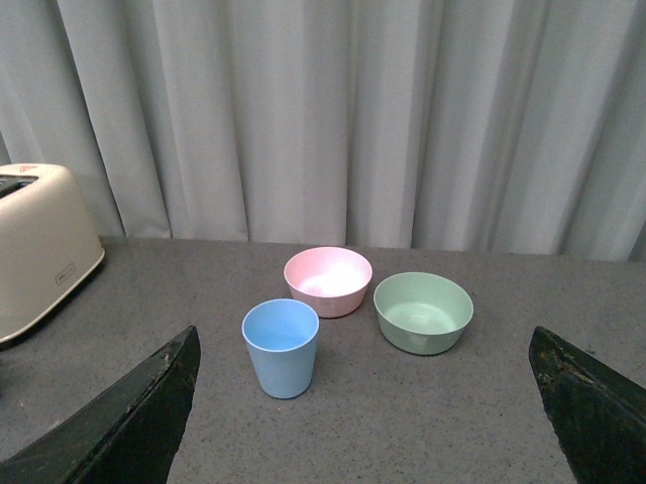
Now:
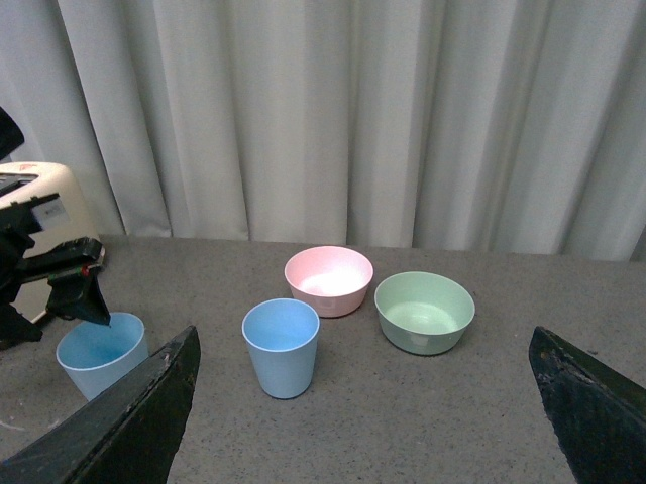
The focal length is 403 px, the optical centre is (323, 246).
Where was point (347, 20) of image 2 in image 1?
[346, 22]
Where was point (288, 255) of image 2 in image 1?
[287, 256]
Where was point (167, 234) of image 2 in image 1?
[166, 235]
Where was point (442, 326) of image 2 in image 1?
[441, 326]
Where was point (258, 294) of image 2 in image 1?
[258, 295]
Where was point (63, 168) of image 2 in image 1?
[62, 170]
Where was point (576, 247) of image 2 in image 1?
[574, 247]
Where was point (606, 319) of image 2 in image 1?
[604, 318]
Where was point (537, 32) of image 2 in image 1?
[534, 34]
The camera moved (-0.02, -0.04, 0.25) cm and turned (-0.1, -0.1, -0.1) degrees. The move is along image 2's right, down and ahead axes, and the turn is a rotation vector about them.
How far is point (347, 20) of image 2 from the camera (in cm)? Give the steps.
In image 1: (346, 22)
Lens distortion: small
Corrected for the turn = (346, 22) rotated by (0.1, 0.1, 0.1) degrees = (347, 21)
Parallax in y = 21 - 20 = 1 px, too small to triangulate
Estimated depth ≈ 52.9 cm
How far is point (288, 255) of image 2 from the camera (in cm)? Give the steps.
In image 1: (287, 256)
Lens distortion: small
Corrected for the turn = (287, 256) rotated by (0.1, 0.1, 0.1) degrees = (288, 255)
Parallax in x = 288 - 288 = 0 px, too small to triangulate
Estimated depth ≈ 67.0 cm
